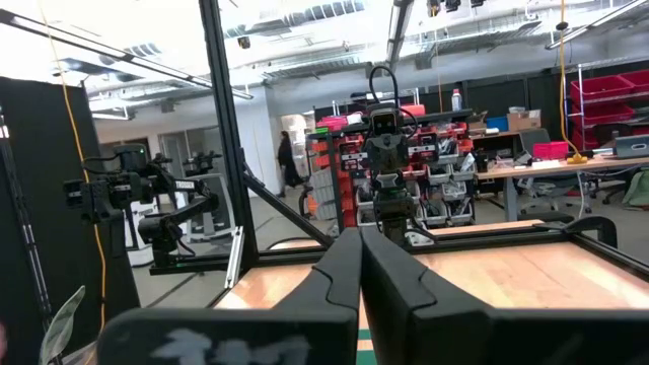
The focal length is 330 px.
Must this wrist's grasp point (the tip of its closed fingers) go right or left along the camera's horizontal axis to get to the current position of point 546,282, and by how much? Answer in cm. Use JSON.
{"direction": "right", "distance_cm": 35.4}

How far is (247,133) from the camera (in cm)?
511.7

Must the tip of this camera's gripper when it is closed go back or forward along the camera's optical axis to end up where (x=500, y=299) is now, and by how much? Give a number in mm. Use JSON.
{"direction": "forward", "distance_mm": 395}

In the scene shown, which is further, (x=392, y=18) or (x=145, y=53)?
(x=145, y=53)

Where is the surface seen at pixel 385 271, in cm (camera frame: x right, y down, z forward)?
(1.3, 1.9, 7.3)

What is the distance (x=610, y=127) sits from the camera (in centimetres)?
323.4

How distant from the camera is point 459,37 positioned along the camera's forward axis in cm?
438.0

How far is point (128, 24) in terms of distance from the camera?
12.008 feet

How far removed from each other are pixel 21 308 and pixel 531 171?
3063mm

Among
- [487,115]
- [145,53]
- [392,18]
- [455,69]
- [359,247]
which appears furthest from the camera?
[455,69]

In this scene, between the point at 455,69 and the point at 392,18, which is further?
the point at 455,69

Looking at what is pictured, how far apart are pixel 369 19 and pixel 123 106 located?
3.801 m

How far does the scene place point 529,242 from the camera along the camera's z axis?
70.8 cm

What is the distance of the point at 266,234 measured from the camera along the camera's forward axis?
3.572 m

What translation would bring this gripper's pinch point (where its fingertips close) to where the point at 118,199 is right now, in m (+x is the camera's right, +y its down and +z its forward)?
(-0.387, 0.008, 0.481)

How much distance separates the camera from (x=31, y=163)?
1.861 metres

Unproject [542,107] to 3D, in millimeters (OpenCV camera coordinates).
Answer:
(2353, -832, 3530)

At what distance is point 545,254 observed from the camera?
638 mm

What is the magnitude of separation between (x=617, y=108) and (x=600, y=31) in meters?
1.609

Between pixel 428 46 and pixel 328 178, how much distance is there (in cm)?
303.3

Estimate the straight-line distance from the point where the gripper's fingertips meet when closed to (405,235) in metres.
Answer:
0.694

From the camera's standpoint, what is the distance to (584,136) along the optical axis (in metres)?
3.303

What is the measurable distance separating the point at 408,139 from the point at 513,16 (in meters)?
4.712

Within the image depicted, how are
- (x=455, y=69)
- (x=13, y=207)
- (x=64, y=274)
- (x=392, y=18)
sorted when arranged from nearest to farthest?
1. (x=13, y=207)
2. (x=64, y=274)
3. (x=392, y=18)
4. (x=455, y=69)

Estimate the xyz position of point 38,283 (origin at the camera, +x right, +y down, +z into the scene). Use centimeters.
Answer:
(-161.7, 55.6, 182.3)

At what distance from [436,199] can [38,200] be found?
2451 mm

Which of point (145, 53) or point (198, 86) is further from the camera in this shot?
point (198, 86)
